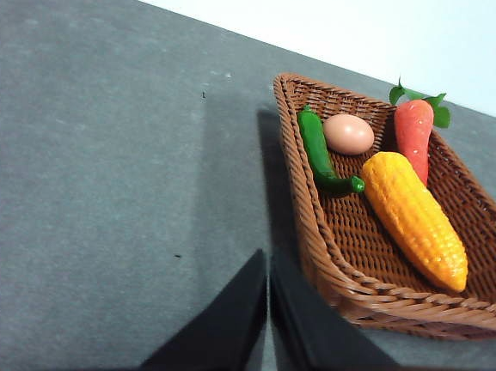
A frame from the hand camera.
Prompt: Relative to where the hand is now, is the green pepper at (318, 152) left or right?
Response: Going by the photo, right.

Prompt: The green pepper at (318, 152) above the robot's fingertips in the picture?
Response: Yes.

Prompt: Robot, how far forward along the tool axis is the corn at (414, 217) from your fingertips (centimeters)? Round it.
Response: 18 centimeters.

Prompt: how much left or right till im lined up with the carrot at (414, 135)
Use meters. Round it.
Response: 0.15 meters right or so.

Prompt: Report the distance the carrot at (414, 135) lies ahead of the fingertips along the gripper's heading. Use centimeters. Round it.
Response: Approximately 30 centimeters.

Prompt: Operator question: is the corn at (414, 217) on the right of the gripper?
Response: yes

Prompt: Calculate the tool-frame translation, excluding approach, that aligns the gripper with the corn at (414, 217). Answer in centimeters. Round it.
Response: You'd move 12 centimeters right and 8 centimeters down.

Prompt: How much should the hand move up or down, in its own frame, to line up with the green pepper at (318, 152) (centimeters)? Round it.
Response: Move the gripper 5 centimeters down.

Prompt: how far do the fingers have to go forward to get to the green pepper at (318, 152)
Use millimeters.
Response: About 246 millimeters, forward only.

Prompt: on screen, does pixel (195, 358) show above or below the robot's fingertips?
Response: In the picture, pixel (195, 358) is below the robot's fingertips.

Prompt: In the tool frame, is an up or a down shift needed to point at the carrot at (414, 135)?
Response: Shift down.

